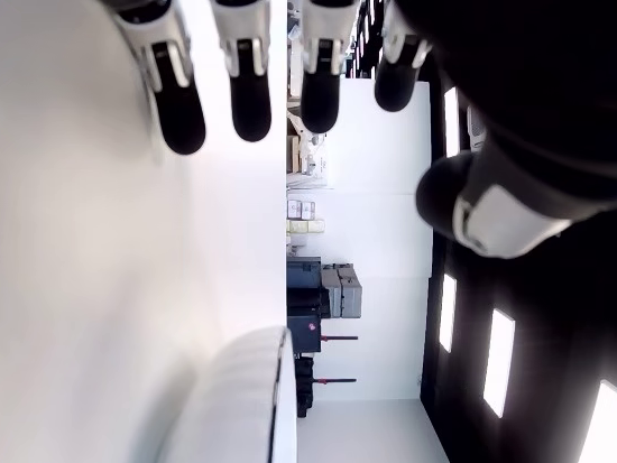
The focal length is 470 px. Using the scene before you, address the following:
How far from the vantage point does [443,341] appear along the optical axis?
3794 mm

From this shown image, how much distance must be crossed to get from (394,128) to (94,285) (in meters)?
3.986

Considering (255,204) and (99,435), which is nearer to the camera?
(99,435)

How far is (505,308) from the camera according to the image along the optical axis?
9.882 feet

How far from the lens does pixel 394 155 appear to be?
3943mm

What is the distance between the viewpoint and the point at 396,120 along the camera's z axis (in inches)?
152.98

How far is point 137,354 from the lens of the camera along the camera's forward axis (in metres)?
0.125

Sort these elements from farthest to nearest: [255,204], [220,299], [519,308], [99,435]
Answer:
1. [519,308]
2. [255,204]
3. [220,299]
4. [99,435]

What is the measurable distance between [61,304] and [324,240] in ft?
13.177

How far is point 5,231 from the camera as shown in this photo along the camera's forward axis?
0.064m

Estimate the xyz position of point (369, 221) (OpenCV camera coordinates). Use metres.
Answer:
(0.528, -0.088, 4.045)

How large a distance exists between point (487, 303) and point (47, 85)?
3.548 m

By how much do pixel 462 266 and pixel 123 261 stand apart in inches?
151.54

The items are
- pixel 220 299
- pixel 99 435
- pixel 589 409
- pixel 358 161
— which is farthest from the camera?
pixel 358 161

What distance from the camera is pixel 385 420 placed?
3752 mm

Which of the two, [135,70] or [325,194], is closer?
[135,70]

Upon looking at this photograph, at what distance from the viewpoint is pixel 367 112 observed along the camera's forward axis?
391.5cm

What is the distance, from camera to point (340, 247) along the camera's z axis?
4.091 metres

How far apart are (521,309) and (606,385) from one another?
1.251m

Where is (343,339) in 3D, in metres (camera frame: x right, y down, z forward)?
(0.318, 0.968, 4.146)

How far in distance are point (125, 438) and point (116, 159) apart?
76 mm

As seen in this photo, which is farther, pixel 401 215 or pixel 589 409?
pixel 401 215

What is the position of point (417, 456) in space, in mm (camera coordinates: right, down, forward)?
(854, 1751, 3246)
